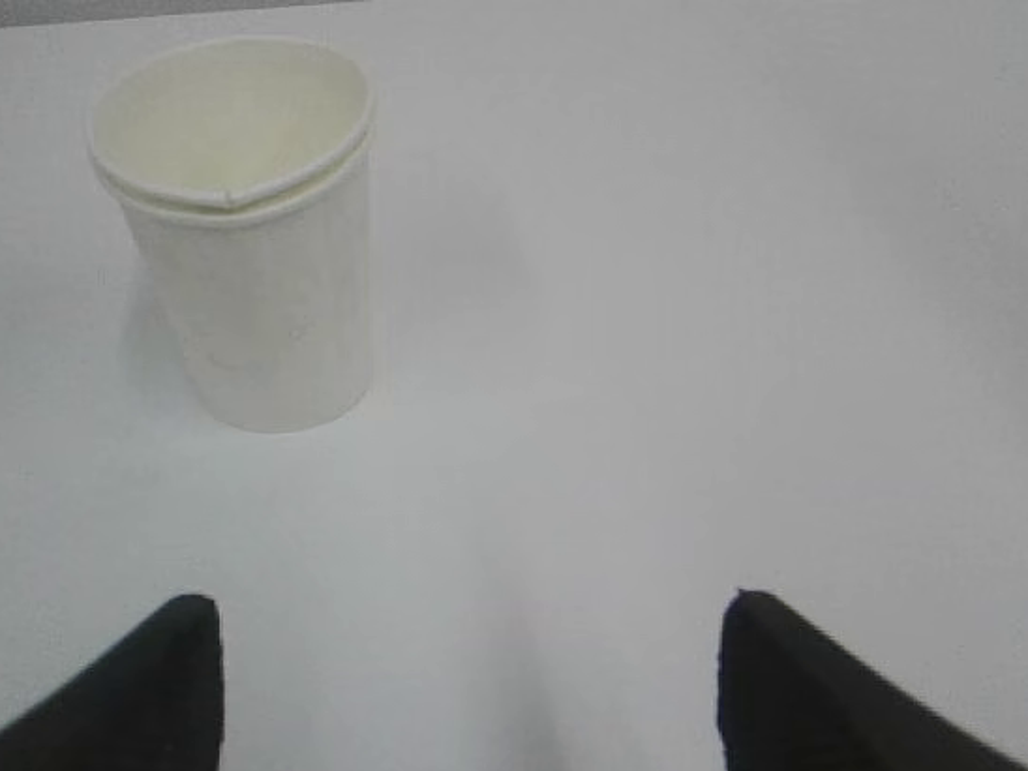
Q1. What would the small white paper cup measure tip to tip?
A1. 10.2 centimeters

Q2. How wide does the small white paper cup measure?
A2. 5.7 centimeters

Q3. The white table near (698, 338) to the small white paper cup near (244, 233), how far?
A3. 15.3 centimeters

